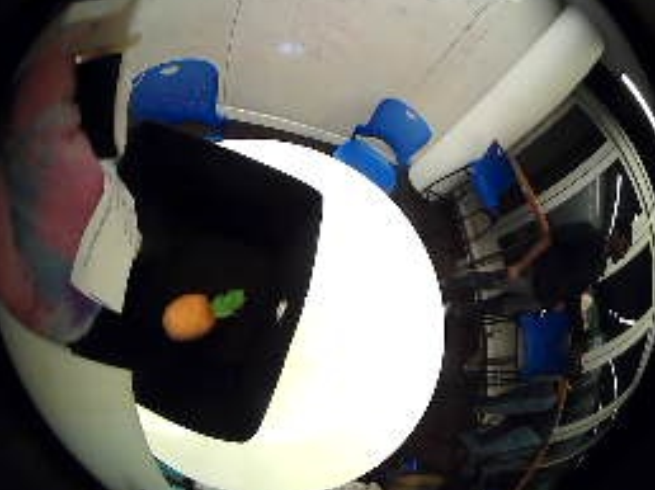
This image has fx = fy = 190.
Less than 12 centimeters between the lens and the spot at (191,336)? Reply YES or NO. -> NO
How far away from the viewer does the spot at (377,74) sit? -> 117 centimeters
Please estimate how far the spot at (191,336) lies from the spot at (399,191). -> 221 centimeters
Checking: how far is the spot at (377,74) from the spot at (422,351)? -> 189 centimeters
If I'm looking through this camera, how far away is the spot at (422,351)? -> 53 centimeters
